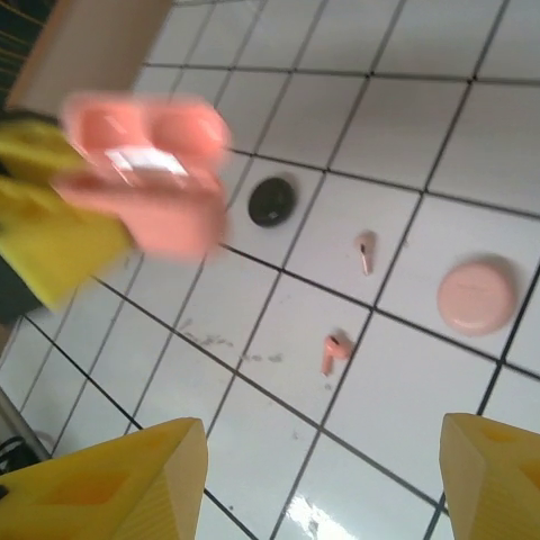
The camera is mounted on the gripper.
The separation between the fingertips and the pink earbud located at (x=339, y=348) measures 24.7 centimeters.
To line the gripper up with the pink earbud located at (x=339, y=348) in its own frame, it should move 1.7 centimeters to the right and 12.9 centimeters down.
